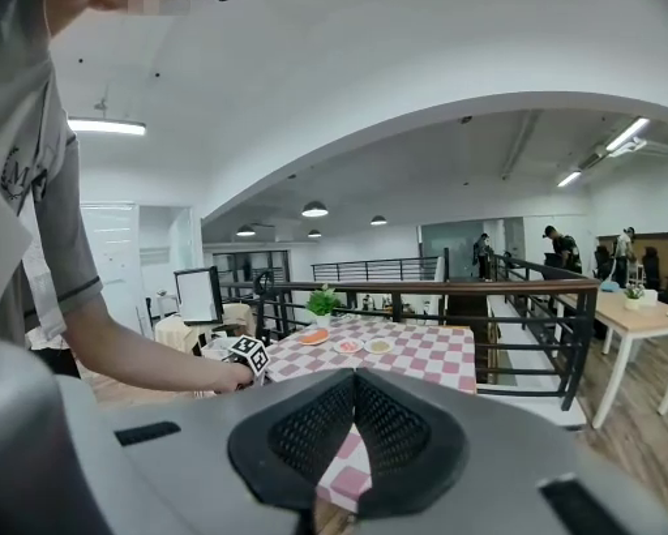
(1) How much distance separates the camera from pixel (215, 201)? Answer in a sentence.
Solution: The depth of pixel (215, 201) is 2.89m.
(2) From the camera, how far is pixel (187, 234)? Answer in a sentence.
Solution: In camera coordinates, pixel (187, 234) has a depth of 3.18m.
(3) Could you check which is nearer to the camera, pixel (210, 292) or pixel (244, 136)? Answer in a sentence.
Solution: Of pixel (210, 292) and pixel (244, 136), nearest the camera position is pixel (210, 292).
(4) How far back from the lens is pixel (283, 149)? Answer in a sentence.
Solution: In this image, the depth of pixel (283, 149) is roughly 1.83m.
(5) How far is pixel (240, 120) from me, looking through this camera? Answer in a sentence.
Solution: The camera sees pixel (240, 120) at a depth of 2.39m.
(6) how far away is pixel (244, 317) from the camera in this shot
Answer in a sentence.
Solution: Seen from the camera, pixel (244, 317) lies at a depth of 1.87m.
(7) How far does pixel (244, 136) sit from pixel (215, 201)? Answer in a sentence.
Solution: distance from pixel (215, 201) to pixel (244, 136) is roughly 1.13m
